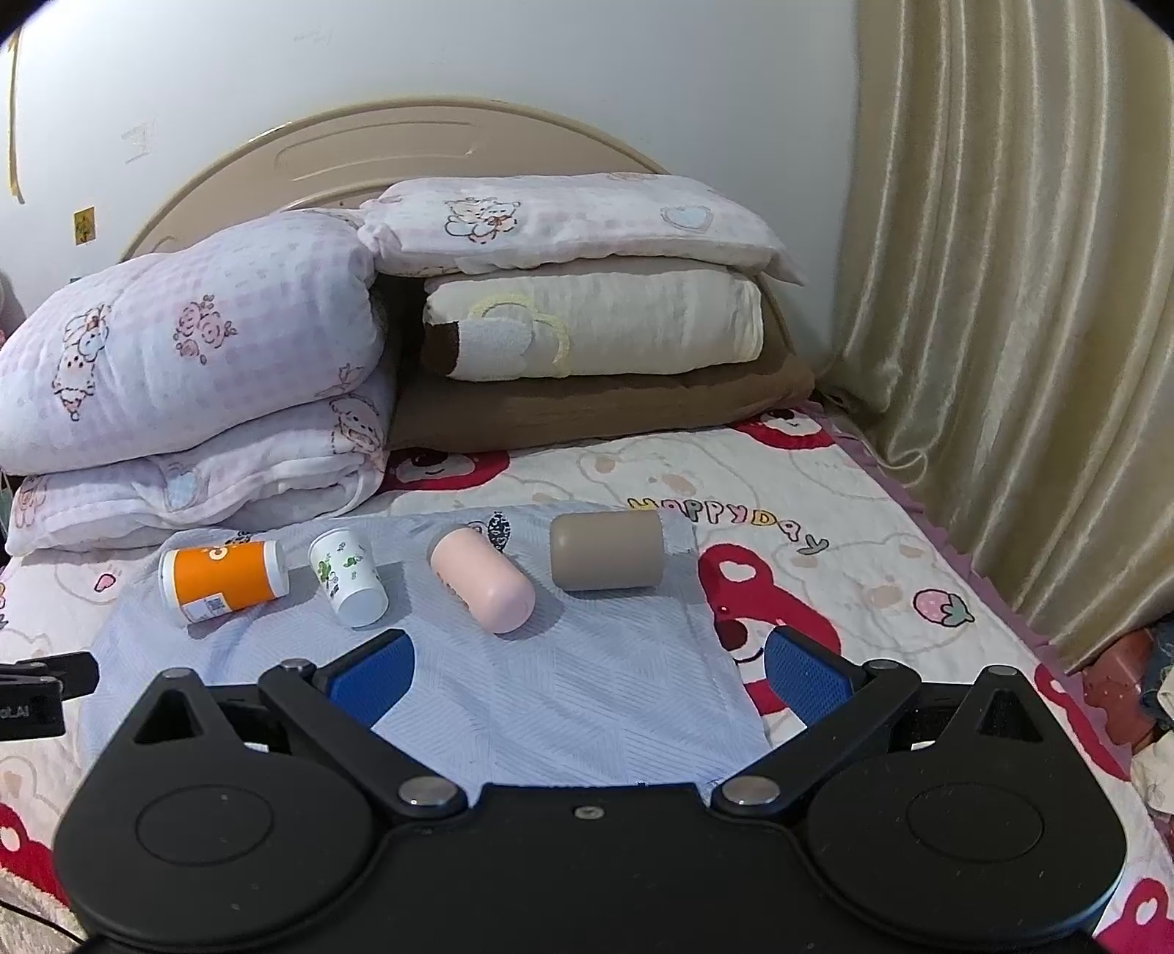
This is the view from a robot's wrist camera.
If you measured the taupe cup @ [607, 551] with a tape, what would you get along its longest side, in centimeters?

10.7 cm

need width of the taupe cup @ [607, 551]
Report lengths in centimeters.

7.5 cm

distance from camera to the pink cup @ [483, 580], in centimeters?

47.4 cm

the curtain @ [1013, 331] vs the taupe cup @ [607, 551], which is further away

the curtain

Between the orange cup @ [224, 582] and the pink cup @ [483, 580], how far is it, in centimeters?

26.9 cm

